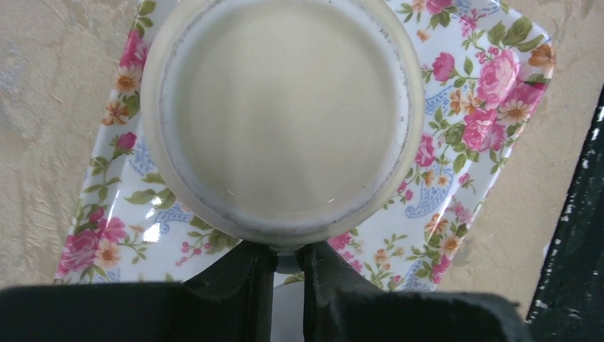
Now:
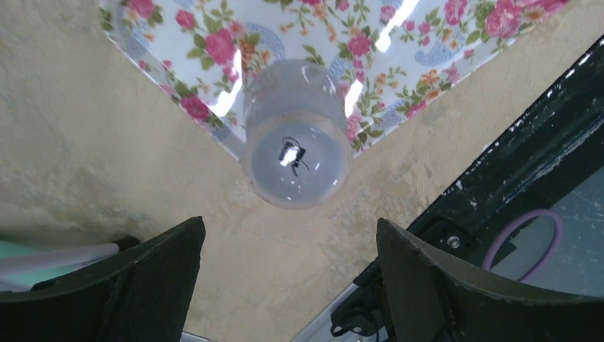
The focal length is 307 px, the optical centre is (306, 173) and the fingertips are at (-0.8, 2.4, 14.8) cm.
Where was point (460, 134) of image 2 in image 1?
[506, 254]
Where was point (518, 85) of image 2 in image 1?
[542, 173]
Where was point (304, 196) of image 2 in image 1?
out of view
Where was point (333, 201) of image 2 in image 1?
out of view
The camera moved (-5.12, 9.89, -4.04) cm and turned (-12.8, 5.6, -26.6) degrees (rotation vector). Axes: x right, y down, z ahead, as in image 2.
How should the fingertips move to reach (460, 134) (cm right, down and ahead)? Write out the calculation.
Same point in image 1: (506, 254)
Lens distortion: small
With the camera's turn undone = (506, 254) rotated by (12.8, -5.6, 26.6) degrees = (421, 249)
Parallax in y = 249 - 134 = 115 px
Pixels from centre = 249 - 173 = 76 px
Depth = (focal length · move down - pixels from centre · move ahead) / parallax = (307 · 9.89 - 76 · (-4.04)) / 115 = (3036.23 - (-307.04)) / 115 = 3343.27 / 115 = 29.1 cm
Right of the camera = (x - centre x) · depth / focal length = (460 - 306) · 29.1 / 307 = 14.6 cm
Down from the camera = (y - centre y) · depth / focal length = (134 - 173) · 29.1 / 307 = -3.7 cm
Offset = (right, down, depth) - fingertips = (14.6, -3.7, 29.1) - (-0.8, 2.4, 14.8) = (15.4, -6.1, 14.3) cm
Would the fingertips close on that exact spot? no
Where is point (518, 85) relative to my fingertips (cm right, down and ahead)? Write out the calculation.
Same point in image 1: (542, 173)
Lens distortion: small
With the camera's turn undone = (542, 173) rotated by (12.8, -5.6, 26.6) degrees = (488, 201)
Parallax in y = 201 - 85 = 116 px
Pixels from centre = 201 - 173 = 28 px
Depth = (focal length · move down - pixels from centre · move ahead) / parallax = (307 · 9.89 - 28 · (-4.04)) / 116 = (3036.23 - (-113.12)) / 116 = 3149.35 / 116 = 27.1 cm
Right of the camera ≈ 19.0 cm
Down from the camera ≈ -7.9 cm
Offset = (right, down, depth) - fingertips = (19.0, -7.9, 27.1) - (-0.8, 2.4, 14.8) = (19.8, -10.3, 12.3) cm
Would the fingertips close on that exact spot? no
